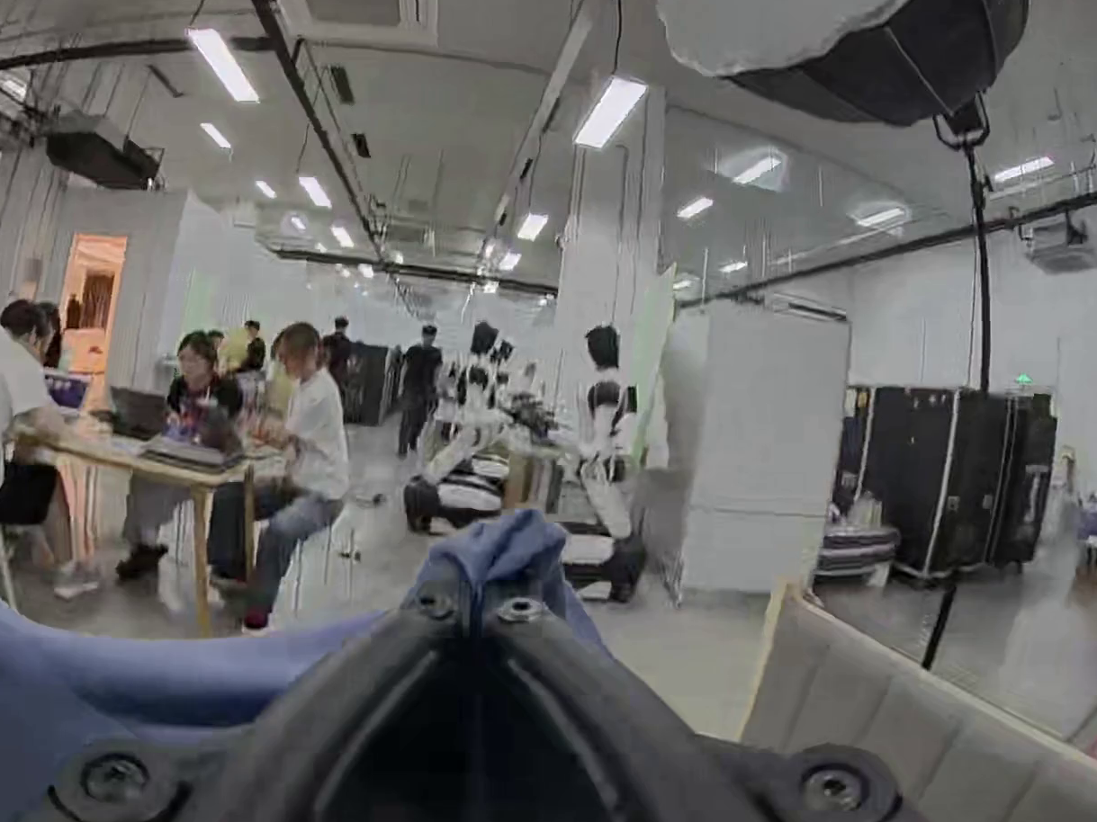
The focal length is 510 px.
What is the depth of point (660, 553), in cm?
301.4
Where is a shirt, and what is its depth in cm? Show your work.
Pixel: (315, 409)
Edge pixels: (313, 374), (319, 496)
Size in the image = sqrt((319 - 313)**2 + (496 - 374)**2) = 122 px
True size ~ 53.2 cm
Depth = focal length * true size / size in the image = 510 * 53.2 / 122 = 222.4 cm
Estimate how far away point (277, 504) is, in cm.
209.3
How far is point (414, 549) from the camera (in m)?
3.136
